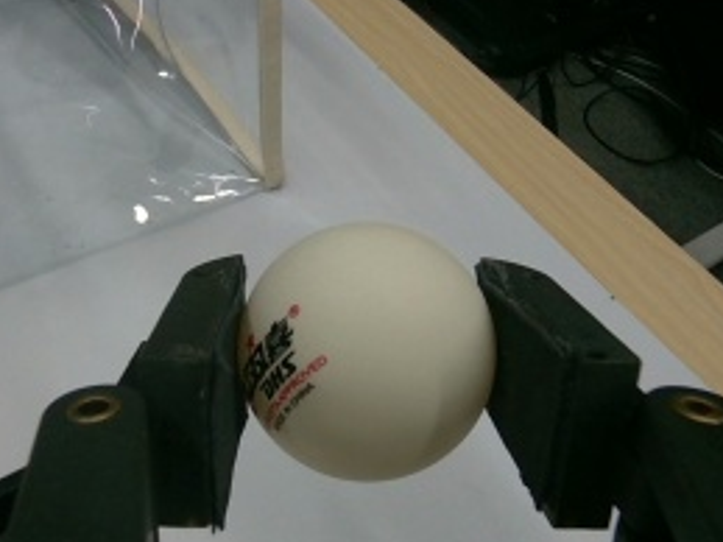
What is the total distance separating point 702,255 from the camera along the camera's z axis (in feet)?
4.299

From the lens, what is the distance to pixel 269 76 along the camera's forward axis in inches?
10.53

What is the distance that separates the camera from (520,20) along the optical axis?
1.534 metres

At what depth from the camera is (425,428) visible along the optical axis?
8.1 centimetres

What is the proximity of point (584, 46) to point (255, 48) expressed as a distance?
1.665m

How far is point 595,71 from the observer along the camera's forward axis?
67.40 inches

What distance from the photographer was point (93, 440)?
2.40 inches

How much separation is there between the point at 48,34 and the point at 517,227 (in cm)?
29.2

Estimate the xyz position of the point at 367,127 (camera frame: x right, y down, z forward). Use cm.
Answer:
(0.3, -8.5, 35.8)

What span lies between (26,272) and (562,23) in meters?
1.621

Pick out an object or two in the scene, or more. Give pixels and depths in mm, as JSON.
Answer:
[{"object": "white ping-pong ball", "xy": [369, 353], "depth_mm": 79}]

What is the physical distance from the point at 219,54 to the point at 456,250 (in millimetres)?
154

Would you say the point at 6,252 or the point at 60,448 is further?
the point at 6,252

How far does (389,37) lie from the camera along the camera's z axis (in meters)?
0.450

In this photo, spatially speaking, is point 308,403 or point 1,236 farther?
point 1,236

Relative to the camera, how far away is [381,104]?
0.373 metres

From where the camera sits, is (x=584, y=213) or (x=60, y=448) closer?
(x=60, y=448)

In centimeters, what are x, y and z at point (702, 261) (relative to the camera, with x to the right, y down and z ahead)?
(69.6, -2.0, 130.2)
